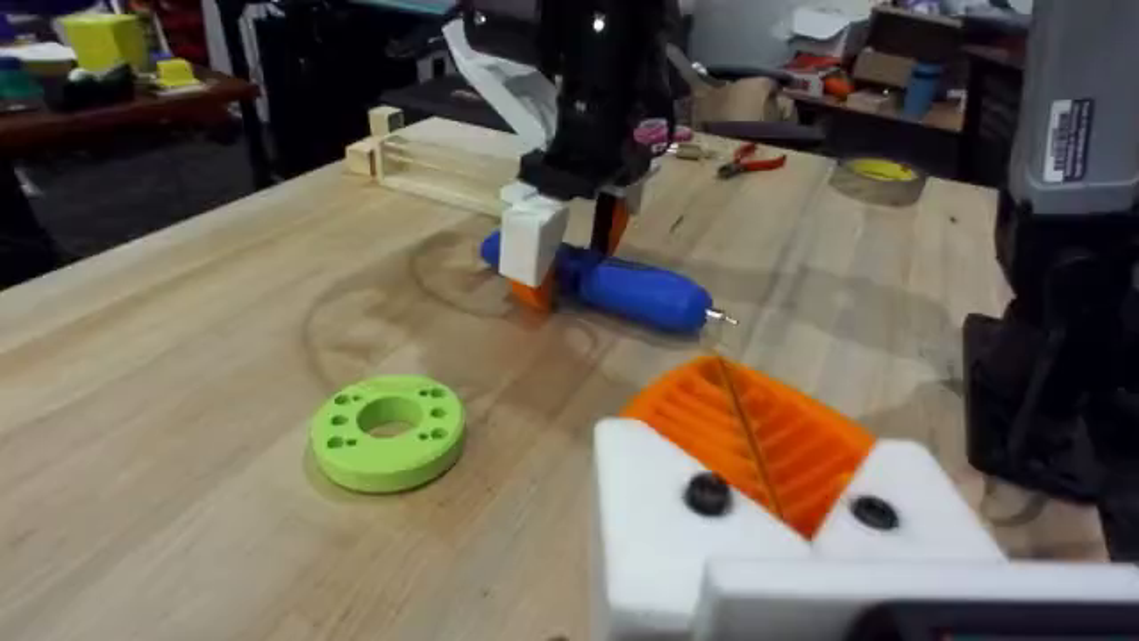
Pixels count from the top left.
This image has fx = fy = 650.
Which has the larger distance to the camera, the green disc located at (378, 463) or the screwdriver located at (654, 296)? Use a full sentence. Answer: In this photo, of the green disc located at (378, 463) and the screwdriver located at (654, 296), the more distant one is the screwdriver.
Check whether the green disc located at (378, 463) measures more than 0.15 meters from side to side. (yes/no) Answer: no
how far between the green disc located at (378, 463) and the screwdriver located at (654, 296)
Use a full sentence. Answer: In the real scene, the green disc located at (378, 463) and the screwdriver located at (654, 296) are separated by 9.5 inches, point to point.
